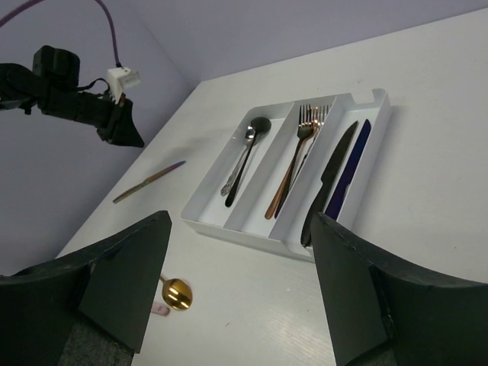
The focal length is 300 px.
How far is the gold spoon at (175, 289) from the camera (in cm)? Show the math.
Actual size ≈ 3.8 cm
Edge pixels: (172, 307), (177, 279)
Size in pixels = √((177 - 172)² + (307 - 279)²) = 28 px
Depth = focal length × actual size / size in pixels = 300 × 3.8 / 28 = 40.7 cm
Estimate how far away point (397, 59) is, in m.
0.505
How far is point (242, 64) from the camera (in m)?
0.822
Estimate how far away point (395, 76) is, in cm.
47.8
